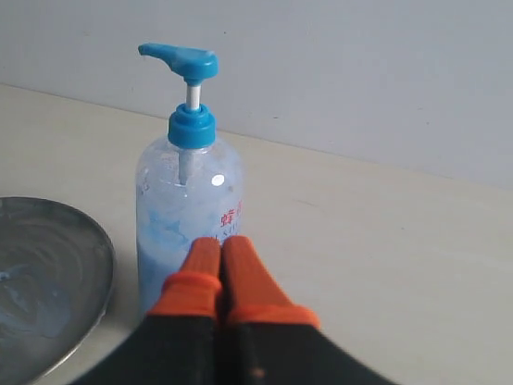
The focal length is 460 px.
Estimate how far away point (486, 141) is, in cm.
62.4
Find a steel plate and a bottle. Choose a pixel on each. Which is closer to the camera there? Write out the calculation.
Steel plate: at (18, 269), depth: about 47.8 cm
Bottle: at (189, 171), depth: about 33.5 cm
Depths: 33.5 < 47.8
Closer to the camera: bottle
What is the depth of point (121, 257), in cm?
50.4
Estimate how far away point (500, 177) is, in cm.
64.5
